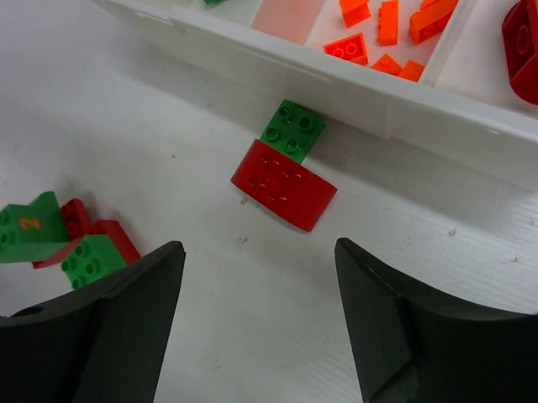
Does the long green lego @ (32, 228) lie to the right of the claw here? Yes or no?
No.
So, is the green brick @ (294, 129) more than 0.01 m away from the straight line the gripper's pointing along? Yes or no?
Yes.
The location of the red lego @ (271, 178): how do I move the green brick @ (294, 129) there, using the camera's left/right, up/down and forward/back? I need it in meters. Use signs: + is right and down and forward.
(-0.015, +0.032, -0.018)
in the picture, is the long green lego @ (32, 228) down or up relative to the green brick @ (294, 129)?
down
If the camera-carrying gripper advances 0.031 m, do the fingertips stop short of the point even with the long green lego @ (32, 228)? Yes or no?
Yes.
